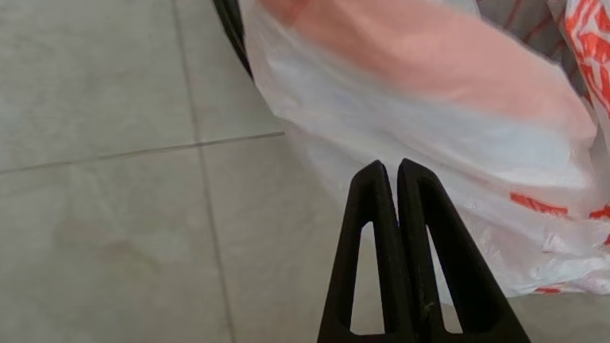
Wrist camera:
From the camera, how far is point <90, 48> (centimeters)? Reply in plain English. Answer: The depth is 44.2 cm.
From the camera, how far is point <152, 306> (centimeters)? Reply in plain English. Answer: The depth is 49.9 cm.
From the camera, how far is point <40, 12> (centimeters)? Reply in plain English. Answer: The depth is 43.1 cm.
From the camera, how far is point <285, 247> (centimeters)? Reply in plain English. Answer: The depth is 51.2 cm.
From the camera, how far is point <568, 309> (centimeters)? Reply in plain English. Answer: The depth is 59.8 cm.
